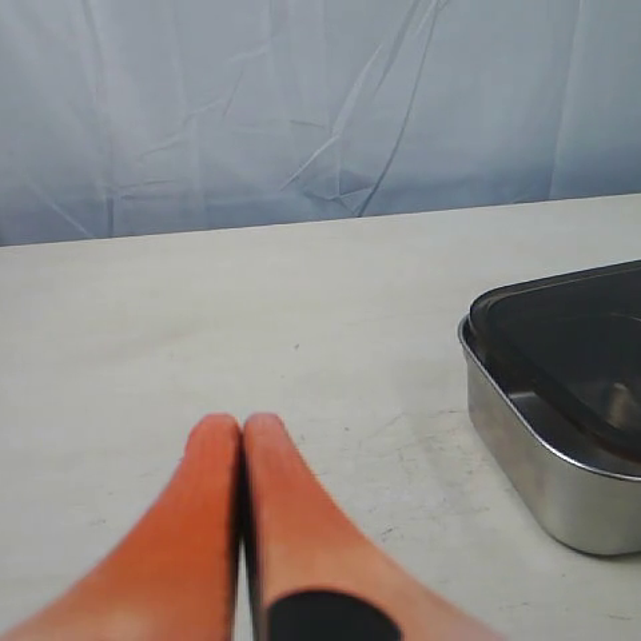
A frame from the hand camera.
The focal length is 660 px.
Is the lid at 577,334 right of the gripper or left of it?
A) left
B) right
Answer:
B) right
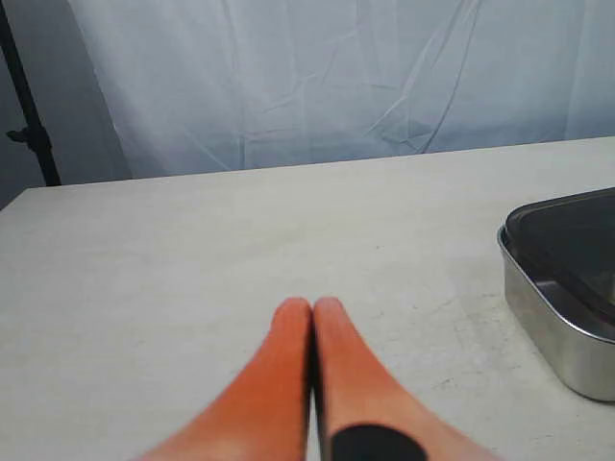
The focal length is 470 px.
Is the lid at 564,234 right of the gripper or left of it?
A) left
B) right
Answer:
B) right
